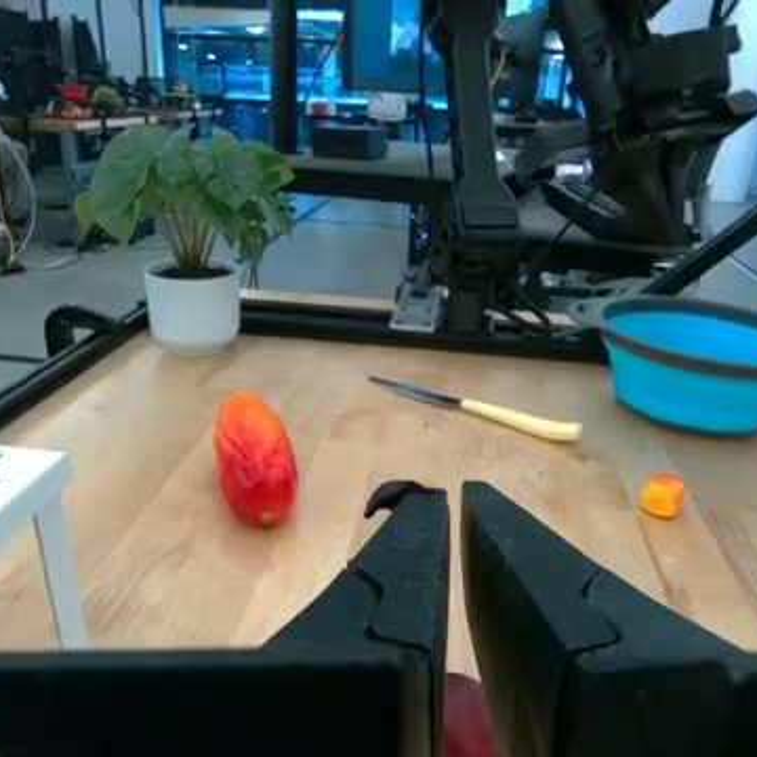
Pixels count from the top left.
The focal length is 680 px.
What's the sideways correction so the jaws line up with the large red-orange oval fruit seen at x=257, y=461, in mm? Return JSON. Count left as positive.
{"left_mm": 91}
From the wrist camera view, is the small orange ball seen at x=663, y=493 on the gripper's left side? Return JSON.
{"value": false}
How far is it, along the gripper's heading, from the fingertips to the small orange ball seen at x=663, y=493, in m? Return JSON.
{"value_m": 0.315}
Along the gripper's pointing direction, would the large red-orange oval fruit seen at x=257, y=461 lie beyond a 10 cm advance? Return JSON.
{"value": true}
